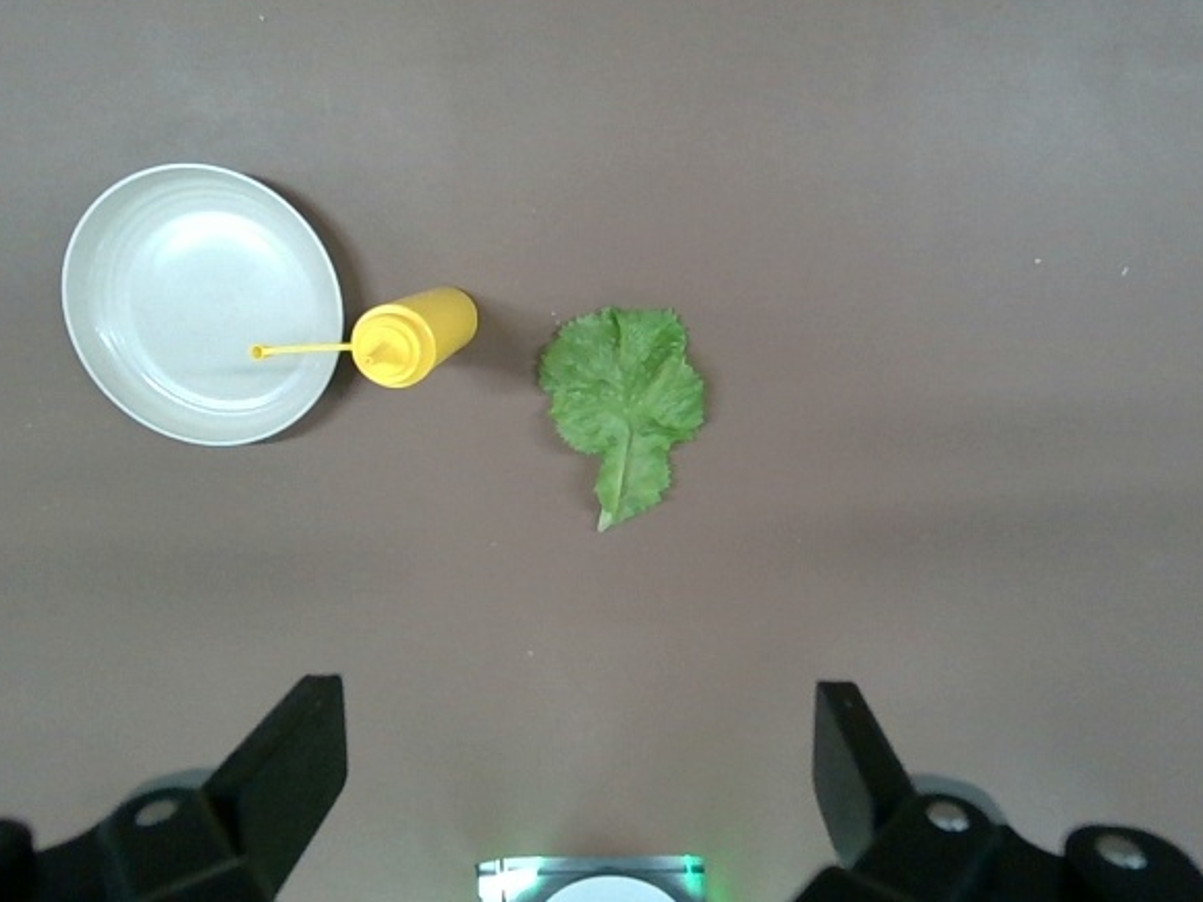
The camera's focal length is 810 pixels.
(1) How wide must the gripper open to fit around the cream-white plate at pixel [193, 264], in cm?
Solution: 19.3cm
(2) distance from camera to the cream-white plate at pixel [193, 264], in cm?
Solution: 57.3cm
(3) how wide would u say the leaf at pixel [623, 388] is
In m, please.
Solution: 0.110m
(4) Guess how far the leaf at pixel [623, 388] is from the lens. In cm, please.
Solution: 58.2cm
